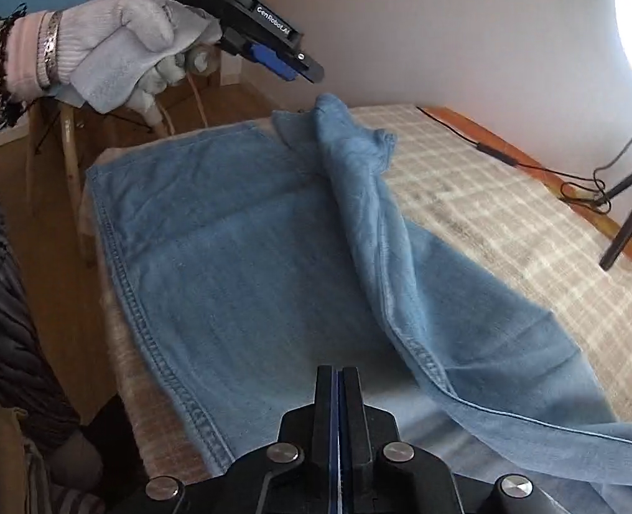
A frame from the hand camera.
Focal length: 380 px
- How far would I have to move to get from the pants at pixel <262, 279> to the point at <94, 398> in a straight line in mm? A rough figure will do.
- roughly 696 mm
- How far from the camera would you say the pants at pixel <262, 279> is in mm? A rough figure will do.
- roughly 315 mm
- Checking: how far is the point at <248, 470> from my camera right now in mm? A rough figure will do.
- roughly 68 mm
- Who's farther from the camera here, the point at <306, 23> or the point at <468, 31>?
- the point at <306, 23>
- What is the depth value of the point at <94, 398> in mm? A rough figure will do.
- roughly 735 mm
